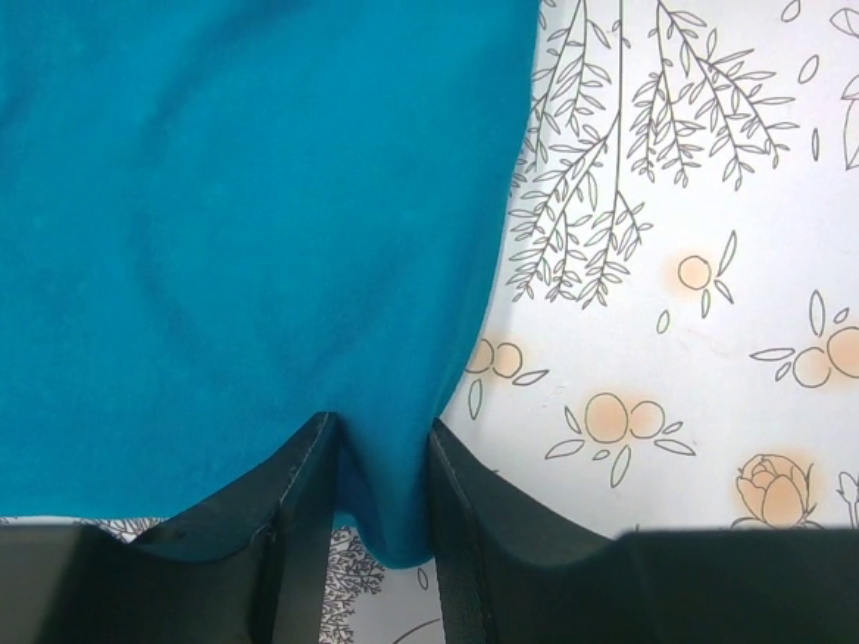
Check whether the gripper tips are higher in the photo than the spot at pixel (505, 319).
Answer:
no
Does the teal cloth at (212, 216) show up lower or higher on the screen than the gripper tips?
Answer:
higher
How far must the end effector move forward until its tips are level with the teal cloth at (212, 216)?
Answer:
about 4.5 cm
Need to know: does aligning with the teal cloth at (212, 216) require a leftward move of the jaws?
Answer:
yes
